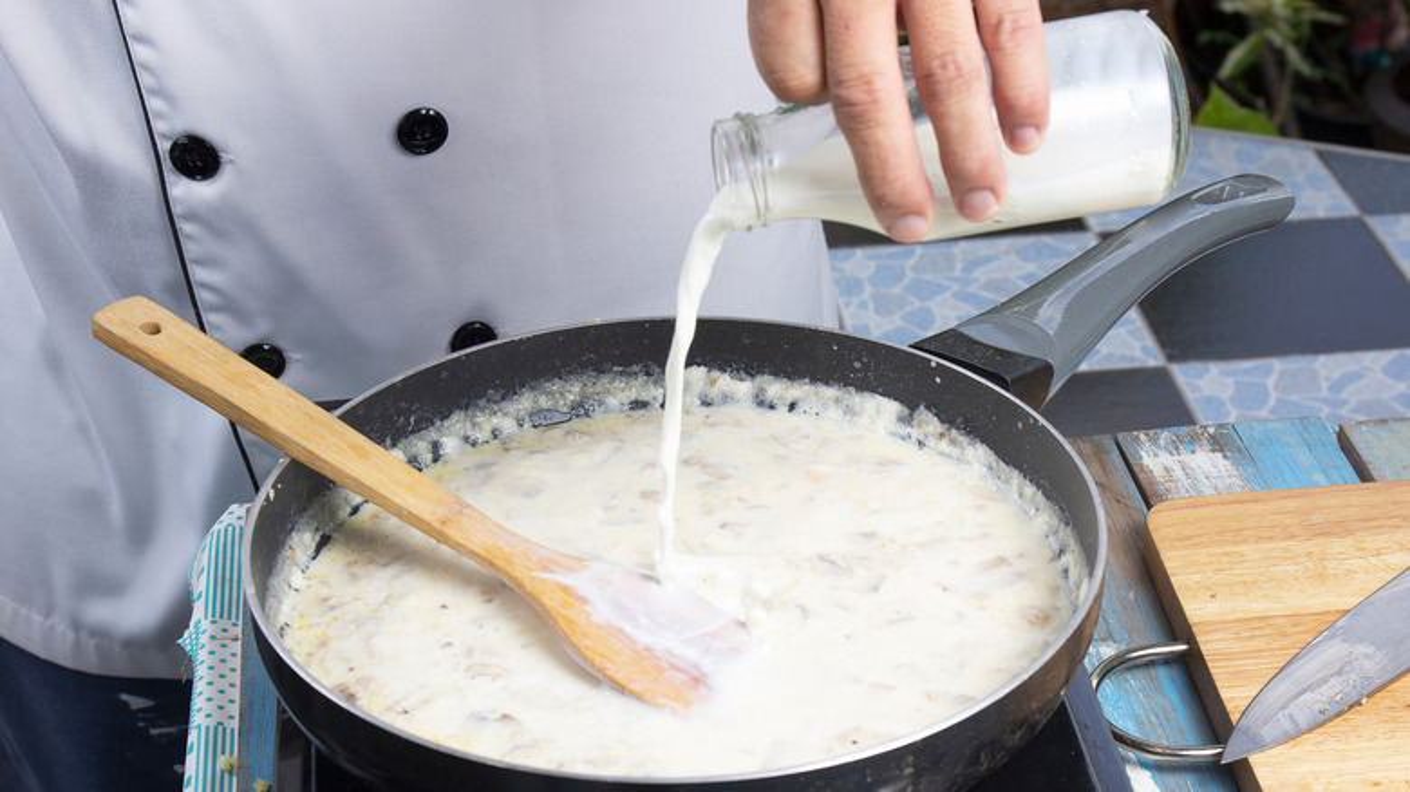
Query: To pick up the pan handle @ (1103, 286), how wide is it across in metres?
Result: 0.028 m.
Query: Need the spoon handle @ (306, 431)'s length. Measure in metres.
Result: 0.179 m.
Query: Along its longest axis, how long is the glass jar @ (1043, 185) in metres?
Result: 0.154 m.
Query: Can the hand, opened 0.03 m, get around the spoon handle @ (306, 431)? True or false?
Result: True.
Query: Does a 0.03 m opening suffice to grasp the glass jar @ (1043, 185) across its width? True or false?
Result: False.
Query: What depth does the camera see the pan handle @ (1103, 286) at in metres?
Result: 0.792 m.
